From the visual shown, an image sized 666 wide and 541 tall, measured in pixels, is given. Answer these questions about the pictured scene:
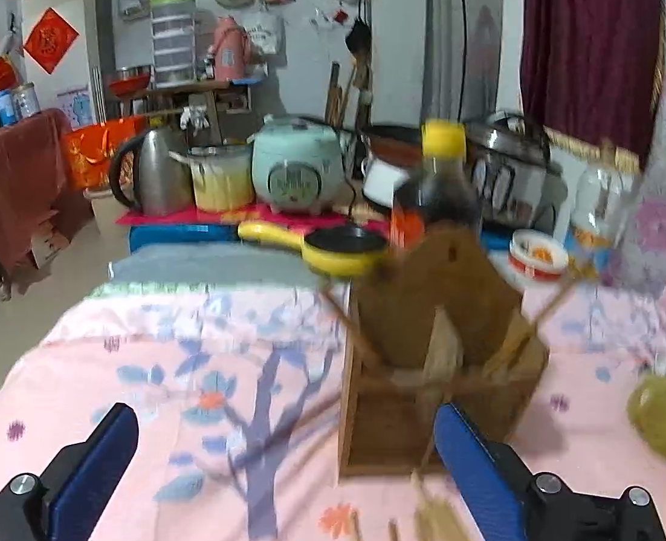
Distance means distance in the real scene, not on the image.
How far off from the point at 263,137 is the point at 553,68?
79.9 cm

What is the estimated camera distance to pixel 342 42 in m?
1.950

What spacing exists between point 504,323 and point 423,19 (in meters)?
2.110

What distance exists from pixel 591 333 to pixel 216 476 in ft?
1.806

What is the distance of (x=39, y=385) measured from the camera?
1.043 ft

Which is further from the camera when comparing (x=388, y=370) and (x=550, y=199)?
(x=550, y=199)

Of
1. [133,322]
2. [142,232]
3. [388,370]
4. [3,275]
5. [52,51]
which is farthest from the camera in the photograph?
[52,51]

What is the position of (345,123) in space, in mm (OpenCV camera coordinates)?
(97, -904, 2169)

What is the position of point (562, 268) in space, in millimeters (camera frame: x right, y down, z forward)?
(411, -12, 572)

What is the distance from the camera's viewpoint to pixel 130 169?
84.6 cm

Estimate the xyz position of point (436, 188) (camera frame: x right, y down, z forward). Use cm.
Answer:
(7.8, -6.1, 26.7)

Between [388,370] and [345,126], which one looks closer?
[388,370]

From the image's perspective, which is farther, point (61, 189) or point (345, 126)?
point (345, 126)

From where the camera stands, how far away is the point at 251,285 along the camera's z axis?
1.899 ft

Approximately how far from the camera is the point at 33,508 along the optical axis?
0.046m

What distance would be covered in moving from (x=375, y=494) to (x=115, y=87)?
205.4cm

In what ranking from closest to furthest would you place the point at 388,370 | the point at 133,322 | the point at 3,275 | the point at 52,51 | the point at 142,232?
the point at 388,370 < the point at 133,322 < the point at 142,232 < the point at 3,275 < the point at 52,51

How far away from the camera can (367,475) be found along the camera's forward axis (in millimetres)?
273

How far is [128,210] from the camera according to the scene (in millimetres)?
875

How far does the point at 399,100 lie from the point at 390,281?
6.682 feet

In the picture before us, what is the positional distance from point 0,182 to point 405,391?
1.683m

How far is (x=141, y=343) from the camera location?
41.2cm

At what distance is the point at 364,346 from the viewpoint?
21.6cm
